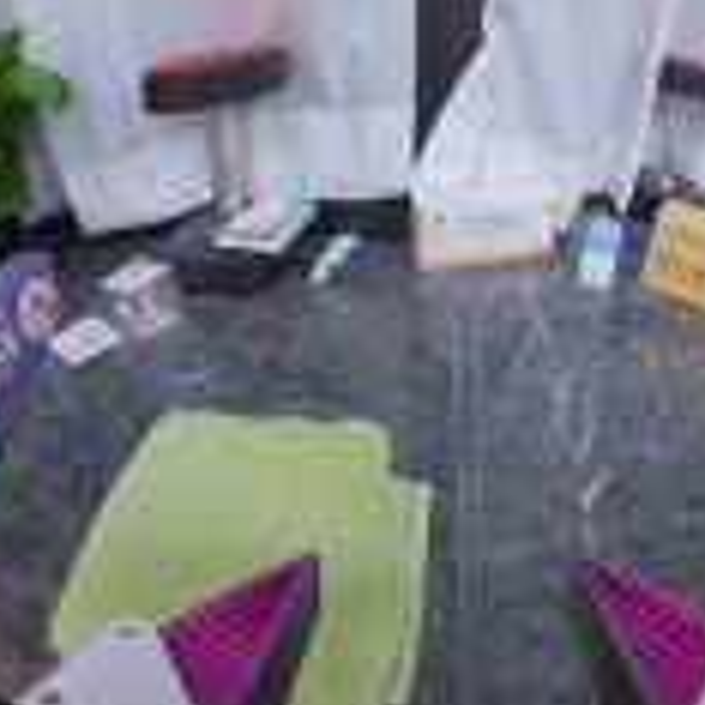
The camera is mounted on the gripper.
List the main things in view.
Green cloth, boxes, black-and-red stand, white curtains, plant, small packets, gripper jaws
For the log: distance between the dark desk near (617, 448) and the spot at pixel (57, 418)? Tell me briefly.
Estimated: 50.2 centimetres.
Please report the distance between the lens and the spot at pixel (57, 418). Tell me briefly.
44.8 centimetres or so.
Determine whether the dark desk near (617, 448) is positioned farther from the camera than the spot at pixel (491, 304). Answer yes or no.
No
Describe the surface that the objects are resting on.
Dark grey, marble-patterned surface
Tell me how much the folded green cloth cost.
Can't tell from the photo
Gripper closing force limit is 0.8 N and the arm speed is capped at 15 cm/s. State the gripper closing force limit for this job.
0.8 N
